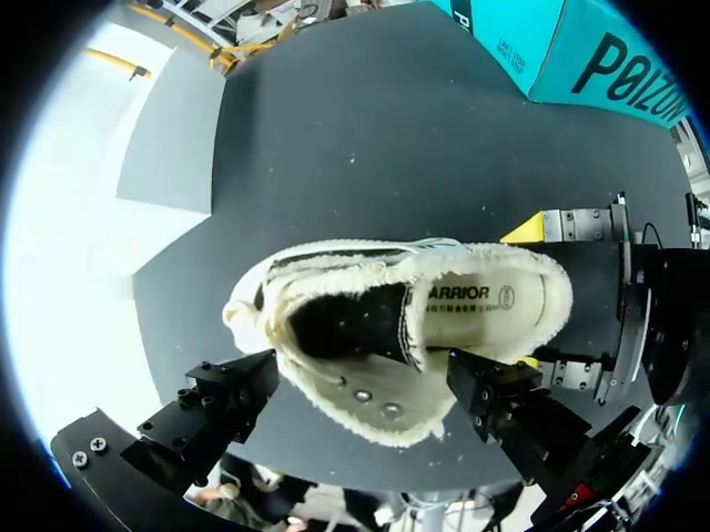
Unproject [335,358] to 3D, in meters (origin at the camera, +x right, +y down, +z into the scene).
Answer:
(-0.015, 0.050, 0.131)

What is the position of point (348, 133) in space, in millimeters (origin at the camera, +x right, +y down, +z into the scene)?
(-13, -134, 197)

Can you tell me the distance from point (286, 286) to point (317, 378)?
0.053 meters

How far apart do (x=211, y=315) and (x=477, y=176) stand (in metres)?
0.332

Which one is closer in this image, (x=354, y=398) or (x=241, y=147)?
(x=354, y=398)

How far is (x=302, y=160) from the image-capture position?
21.2 centimetres

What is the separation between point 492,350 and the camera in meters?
0.136

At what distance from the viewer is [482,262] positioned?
108 mm

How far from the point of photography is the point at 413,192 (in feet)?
0.597

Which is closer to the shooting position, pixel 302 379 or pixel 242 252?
pixel 302 379

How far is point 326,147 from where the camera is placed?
0.204 m

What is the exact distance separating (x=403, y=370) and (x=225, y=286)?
22.2 cm

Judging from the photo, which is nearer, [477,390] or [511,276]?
[477,390]

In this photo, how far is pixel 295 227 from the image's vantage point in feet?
0.701

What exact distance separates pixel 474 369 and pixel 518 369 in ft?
0.058

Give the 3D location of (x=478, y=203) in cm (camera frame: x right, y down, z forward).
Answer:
(9.4, -5.6, 16.6)

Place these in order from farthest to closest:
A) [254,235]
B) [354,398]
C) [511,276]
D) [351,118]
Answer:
[254,235]
[351,118]
[511,276]
[354,398]

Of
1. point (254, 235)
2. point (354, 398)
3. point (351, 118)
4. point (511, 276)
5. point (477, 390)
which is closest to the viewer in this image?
point (477, 390)

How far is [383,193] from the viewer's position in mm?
189

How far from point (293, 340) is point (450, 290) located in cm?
10.8

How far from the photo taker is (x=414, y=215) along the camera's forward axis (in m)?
0.182

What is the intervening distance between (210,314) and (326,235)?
0.194m

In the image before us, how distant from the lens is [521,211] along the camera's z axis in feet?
0.508
